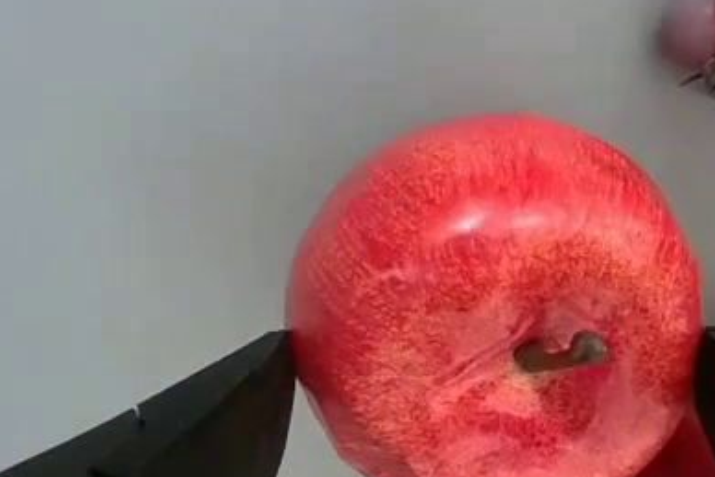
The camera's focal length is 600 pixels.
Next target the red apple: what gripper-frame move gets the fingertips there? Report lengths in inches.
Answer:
left 0.2 in, up 0.7 in, back 0.6 in
